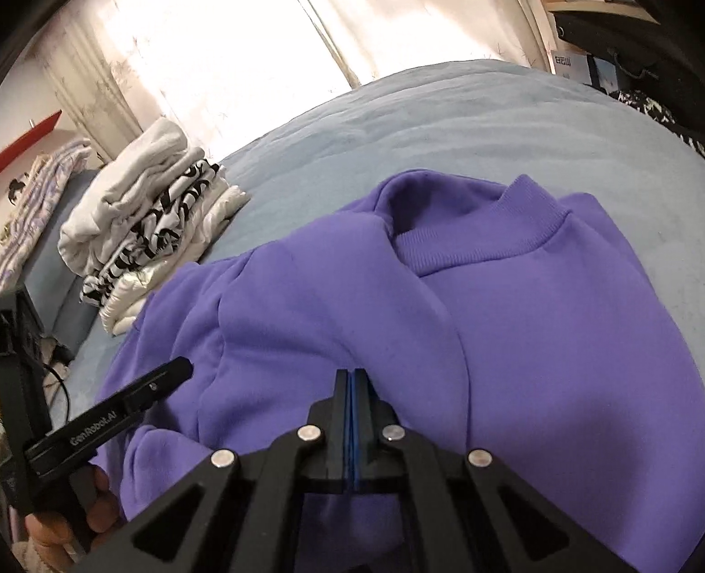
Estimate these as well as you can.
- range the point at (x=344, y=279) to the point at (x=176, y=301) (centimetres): 18.0
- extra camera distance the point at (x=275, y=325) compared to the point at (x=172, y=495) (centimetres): 10.3
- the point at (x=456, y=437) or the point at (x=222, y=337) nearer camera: point at (x=456, y=437)
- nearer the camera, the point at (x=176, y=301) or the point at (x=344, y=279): point at (x=344, y=279)
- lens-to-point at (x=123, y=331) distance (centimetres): 38.7
